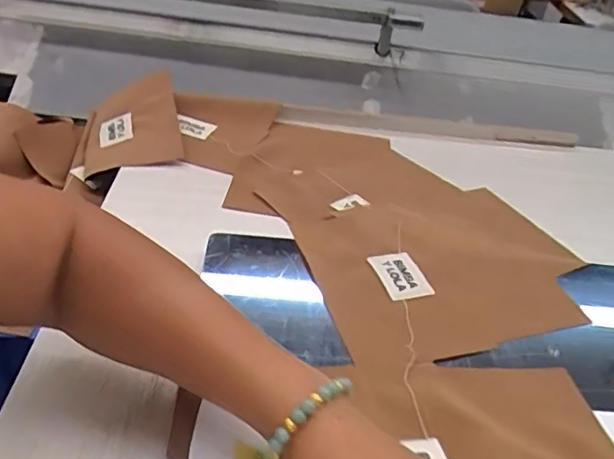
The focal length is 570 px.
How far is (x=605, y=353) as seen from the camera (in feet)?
1.413

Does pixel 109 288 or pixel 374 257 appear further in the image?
pixel 374 257

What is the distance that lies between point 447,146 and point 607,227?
31.9cm

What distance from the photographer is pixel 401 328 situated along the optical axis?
46.1cm

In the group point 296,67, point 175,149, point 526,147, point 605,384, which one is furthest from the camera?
point 296,67

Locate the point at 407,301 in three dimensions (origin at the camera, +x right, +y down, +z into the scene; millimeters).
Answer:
(86, 62, 489)

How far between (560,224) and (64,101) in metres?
0.962

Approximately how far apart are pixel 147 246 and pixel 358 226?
0.247m

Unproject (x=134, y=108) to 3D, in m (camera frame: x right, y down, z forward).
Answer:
(-0.229, -0.162, 0.761)

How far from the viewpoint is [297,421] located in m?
0.301

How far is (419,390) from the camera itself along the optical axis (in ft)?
1.357

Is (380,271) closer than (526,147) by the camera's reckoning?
Yes

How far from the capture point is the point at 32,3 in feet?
3.751

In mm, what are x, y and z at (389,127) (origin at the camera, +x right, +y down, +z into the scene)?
(116, -144, 805)

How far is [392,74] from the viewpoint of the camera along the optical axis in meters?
1.170

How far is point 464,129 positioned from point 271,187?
0.328 meters

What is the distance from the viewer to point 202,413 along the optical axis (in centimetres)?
37.1

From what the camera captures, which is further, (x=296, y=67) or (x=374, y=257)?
(x=296, y=67)

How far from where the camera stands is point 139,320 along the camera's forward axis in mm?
352

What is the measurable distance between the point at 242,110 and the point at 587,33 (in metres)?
1.366

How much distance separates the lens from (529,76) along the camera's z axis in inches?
49.56

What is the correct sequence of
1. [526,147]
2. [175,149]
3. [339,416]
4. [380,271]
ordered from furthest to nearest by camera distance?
[526,147], [175,149], [380,271], [339,416]

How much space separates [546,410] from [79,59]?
1.020 m
